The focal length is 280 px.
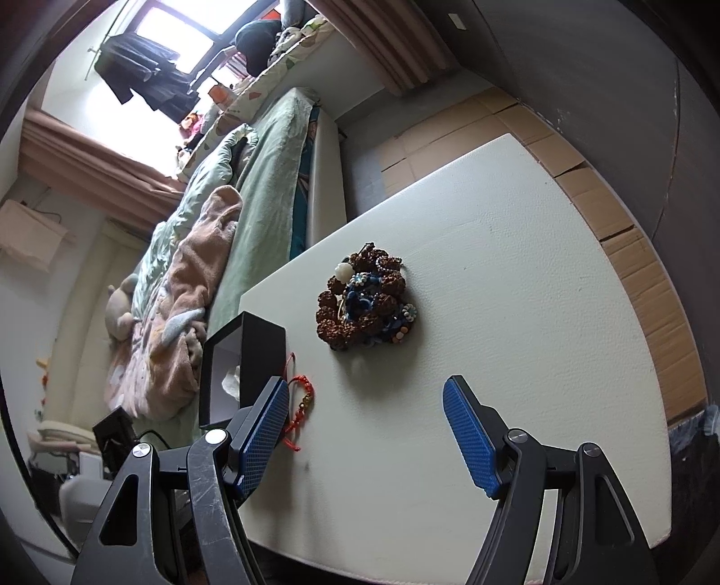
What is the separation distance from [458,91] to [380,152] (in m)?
0.52

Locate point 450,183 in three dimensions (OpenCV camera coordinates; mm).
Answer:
(81, -119, 234)

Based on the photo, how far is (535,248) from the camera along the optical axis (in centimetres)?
16.5

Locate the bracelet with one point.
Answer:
[302, 405]

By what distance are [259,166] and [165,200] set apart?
4.978 ft

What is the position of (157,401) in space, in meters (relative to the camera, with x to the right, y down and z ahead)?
(-0.400, 0.176, 0.404)

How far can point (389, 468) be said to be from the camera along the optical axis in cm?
17.7

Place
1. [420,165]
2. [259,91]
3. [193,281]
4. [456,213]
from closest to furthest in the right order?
[456,213] → [193,281] → [420,165] → [259,91]

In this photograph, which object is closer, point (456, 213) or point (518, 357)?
point (518, 357)

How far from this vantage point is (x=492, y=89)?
83.4 cm

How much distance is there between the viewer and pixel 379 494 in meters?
0.17

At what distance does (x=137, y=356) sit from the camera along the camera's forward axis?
93.1 centimetres

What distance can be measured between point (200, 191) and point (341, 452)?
88.0 centimetres

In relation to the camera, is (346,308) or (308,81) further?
(308,81)

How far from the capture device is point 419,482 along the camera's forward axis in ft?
0.52

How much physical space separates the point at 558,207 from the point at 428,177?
5.42 inches

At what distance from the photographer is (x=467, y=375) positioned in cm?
17.1

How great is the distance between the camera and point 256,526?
0.23m
